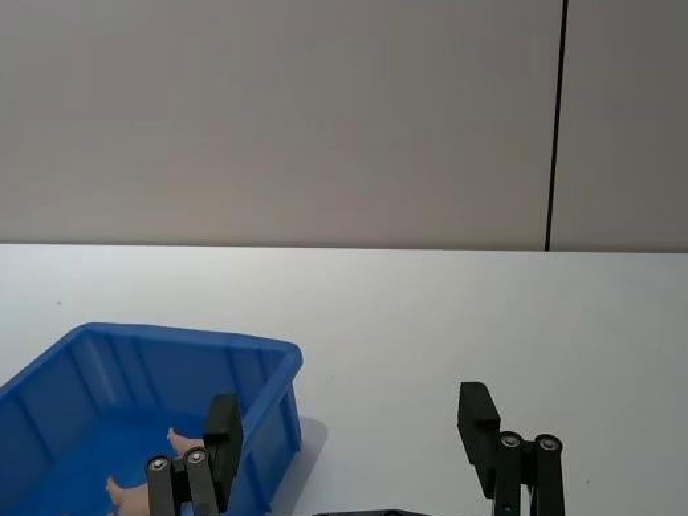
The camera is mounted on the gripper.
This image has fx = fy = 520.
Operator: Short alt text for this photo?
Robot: Gripper over a blue bin on a white table
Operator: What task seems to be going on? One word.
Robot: Picking
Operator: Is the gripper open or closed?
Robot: It's open
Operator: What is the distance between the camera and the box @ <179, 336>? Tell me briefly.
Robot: Roughly 35.0 centimetres from the viewpoint.
